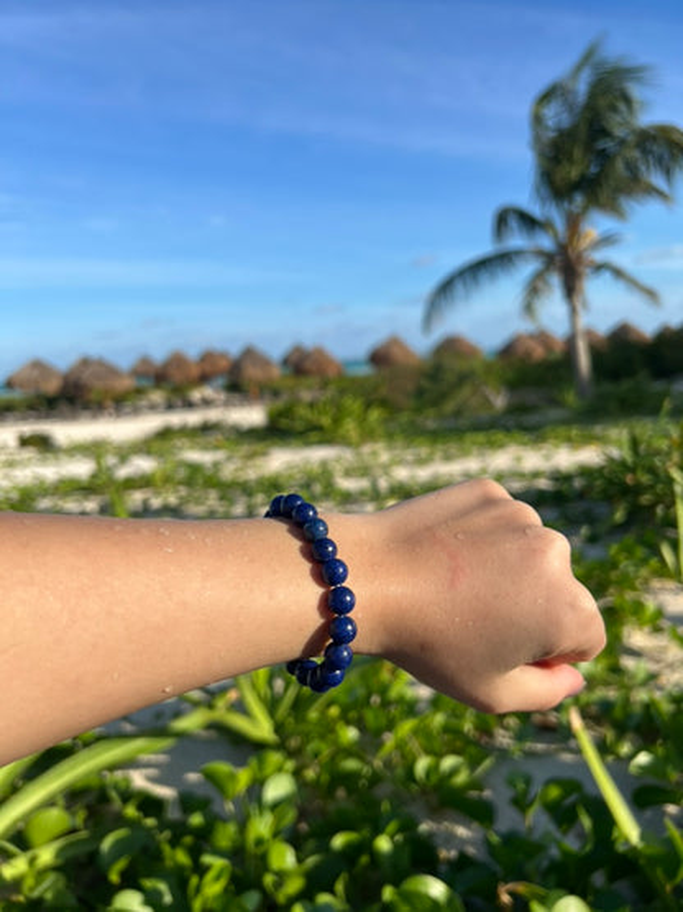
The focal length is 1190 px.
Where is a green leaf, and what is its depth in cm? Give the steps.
Location: (605, 783)
Opposite edges: (570, 707), (637, 845)
Size in the image = sqrt((637 - 570)^2 + (845 - 707)^2) = 153 px
True size: about 12.0 cm
Distance = focal length * true size / size in the image = 1190 * 12.0 / 153 = 93.3 cm
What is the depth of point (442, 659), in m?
0.746
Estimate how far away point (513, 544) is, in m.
0.746
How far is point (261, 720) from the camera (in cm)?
122.0
